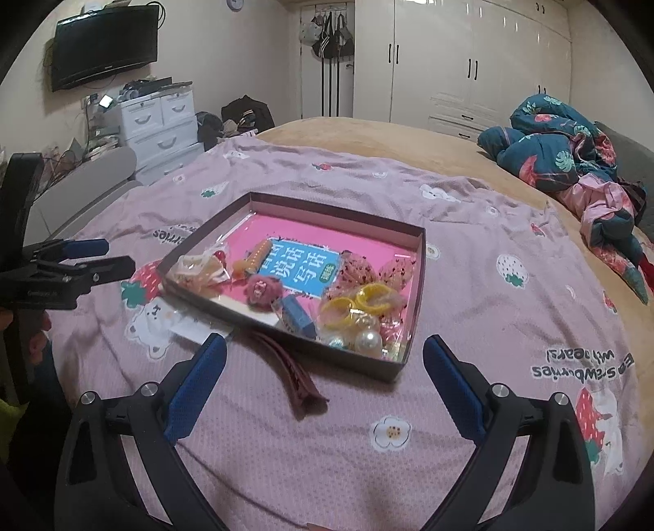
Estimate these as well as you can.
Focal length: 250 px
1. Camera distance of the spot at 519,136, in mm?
810 millimeters
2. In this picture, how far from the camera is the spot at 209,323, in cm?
24.4 centimeters
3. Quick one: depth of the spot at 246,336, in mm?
241 millimeters
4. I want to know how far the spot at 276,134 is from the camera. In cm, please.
99.4 centimeters
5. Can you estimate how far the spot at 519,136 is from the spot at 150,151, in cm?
195.7 centimeters
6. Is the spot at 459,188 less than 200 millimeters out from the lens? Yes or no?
No
